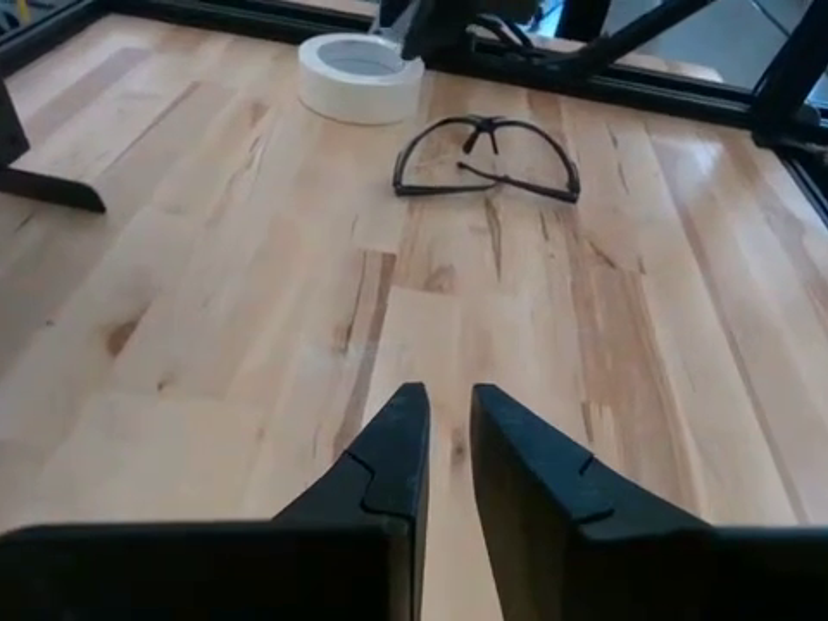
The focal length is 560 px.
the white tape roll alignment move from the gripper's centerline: Left: 0.056 m and up: 0.080 m.
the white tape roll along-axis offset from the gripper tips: 0.417 m.
